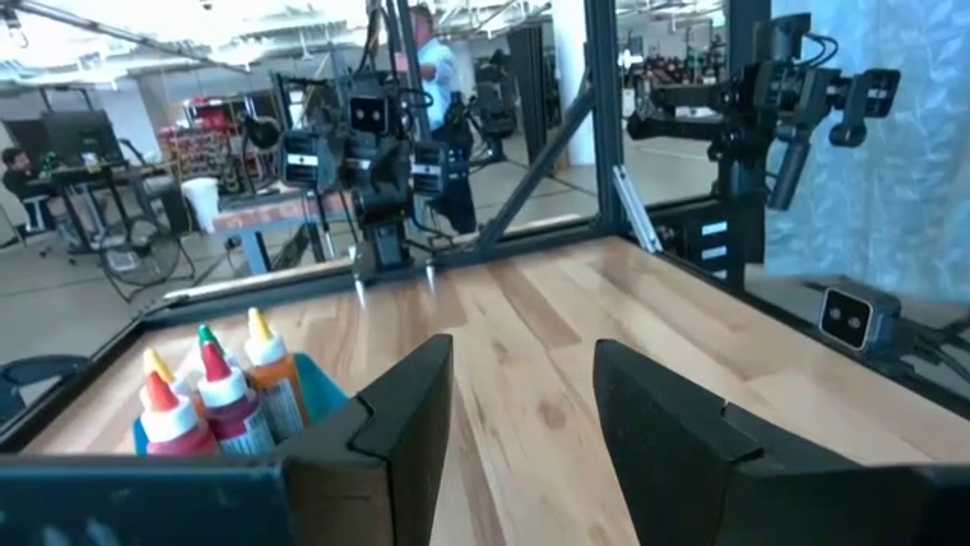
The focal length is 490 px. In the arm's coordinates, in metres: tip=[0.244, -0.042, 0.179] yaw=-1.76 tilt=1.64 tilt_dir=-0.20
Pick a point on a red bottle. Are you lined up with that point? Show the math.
Red bottle: pixel (176, 431)
Going straight down, the gripper lands: below the image
Offset right in the image ≈ -0.215 m
Offset up in the image ≈ 0.154 m
Image right, in the arm's axes = (cos(yaw), sin(yaw)) = (cos(-1.76), sin(-1.76)) = (-0.188, -0.982)
Image up, in the arm's axes = (-sin(yaw), cos(yaw)) = (0.982, -0.188)
Move = offset right * image right + offset up * image up = -0.215 * (-0.188, -0.982) + 0.154 * (0.982, -0.188) = (0.192, 0.182) m
Target = tip + move = (0.244, -0.042) + (0.192, 0.182) = (0.436, 0.140) m
Distance to move = sqrt(0.192^2 + 0.182^2) = 0.265 m
Lined up (within 0.02 m)? 0.265 >= 0.02, so no
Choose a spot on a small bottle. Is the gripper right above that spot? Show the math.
Small bottle: pixel (234, 411)
Going straight down, the gripper lands: below the image
Offset right in the image ≈ -0.198 m
Offset up in the image ≈ 0.186 m
Image right, in the arm's axes = (cos(yaw), sin(yaw)) = (cos(-1.76), sin(-1.76)) = (-0.188, -0.982)
Image up, in the arm's axes = (-sin(yaw), cos(yaw)) = (0.982, -0.188)
Move = offset right * image right + offset up * image up = -0.198 * (-0.188, -0.982) + 0.186 * (0.982, -0.188) = (0.220, 0.159) m
Target = tip + move = (0.244, -0.042) + (0.220, 0.159) = (0.464, 0.117) m
Distance to move = sqrt(0.220^2 + 0.159^2) = 0.271 m
Lined up (within 0.02 m)? 0.271 >= 0.02, so no
